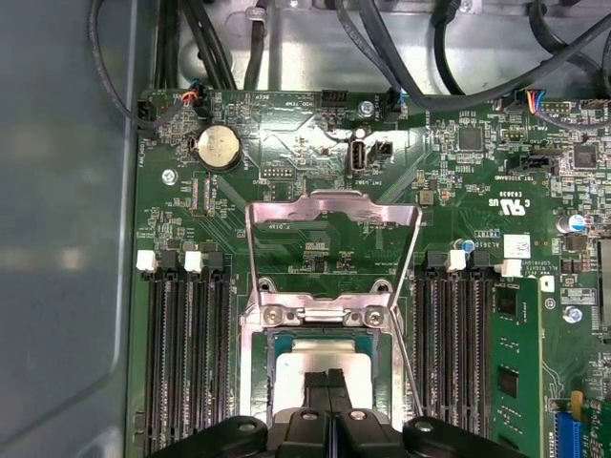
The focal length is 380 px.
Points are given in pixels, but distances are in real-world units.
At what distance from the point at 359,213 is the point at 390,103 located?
70mm

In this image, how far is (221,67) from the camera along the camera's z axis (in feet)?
0.646

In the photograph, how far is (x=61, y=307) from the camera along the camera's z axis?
0.129 metres

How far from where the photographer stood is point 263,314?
0.172 m

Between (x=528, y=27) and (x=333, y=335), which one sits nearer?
(x=333, y=335)

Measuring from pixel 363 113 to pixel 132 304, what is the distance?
143 millimetres

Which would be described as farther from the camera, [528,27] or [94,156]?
[528,27]

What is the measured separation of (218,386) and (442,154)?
154 millimetres

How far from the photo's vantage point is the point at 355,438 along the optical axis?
9.3 centimetres

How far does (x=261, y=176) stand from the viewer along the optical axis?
18.3 cm

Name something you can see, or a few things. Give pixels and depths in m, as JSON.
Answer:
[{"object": "coin-cell", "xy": [217, 147], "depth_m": 0.177}, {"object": "cpu cover", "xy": [334, 199], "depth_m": 0.124}]

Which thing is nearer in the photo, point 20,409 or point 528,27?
point 20,409

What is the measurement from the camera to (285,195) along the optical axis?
0.182 metres

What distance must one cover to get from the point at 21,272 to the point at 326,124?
0.448 feet

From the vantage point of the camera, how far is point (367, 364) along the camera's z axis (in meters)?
0.169

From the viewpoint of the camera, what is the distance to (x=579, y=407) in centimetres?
16.9

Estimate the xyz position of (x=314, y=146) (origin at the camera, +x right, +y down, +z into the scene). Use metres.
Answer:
(0.005, -0.042, 0.184)

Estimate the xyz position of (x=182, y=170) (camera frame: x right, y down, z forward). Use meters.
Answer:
(-0.058, -0.030, 0.182)
